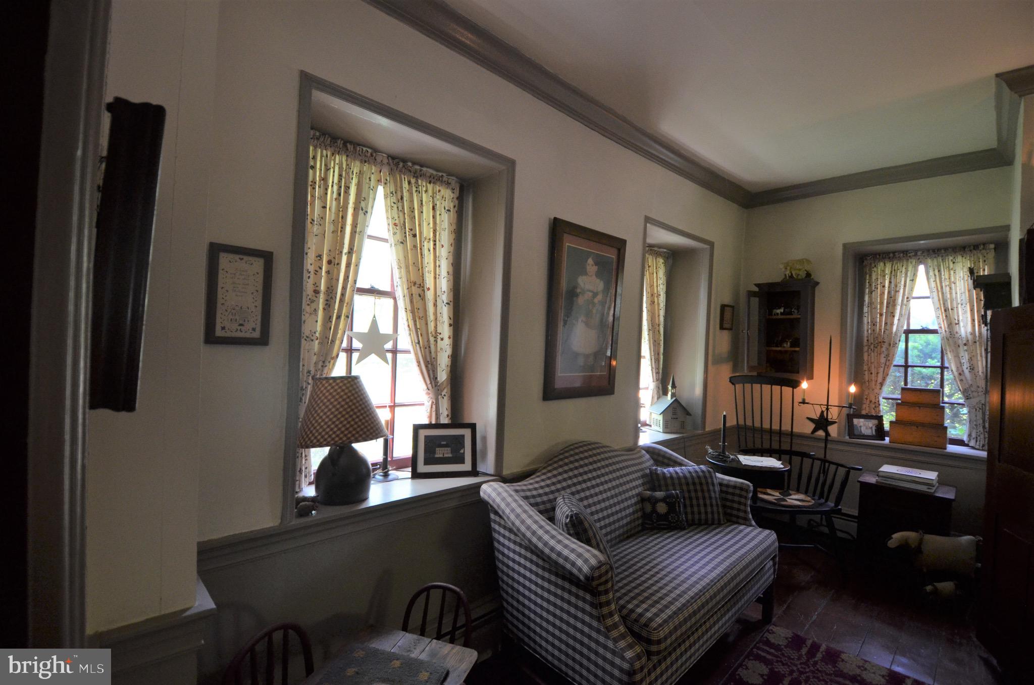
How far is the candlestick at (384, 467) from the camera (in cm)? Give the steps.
Endpoints: (385, 435), (395, 480)
Actual span ≈ 20.9 cm
Apparent span = √((395 - 385)² + (480 - 435)²) = 46 px
Focal length ≈ 430 px
Distance from the camera = focal length · actual span / apparent span = 430 · 20.9 / 46 = 195.4 cm
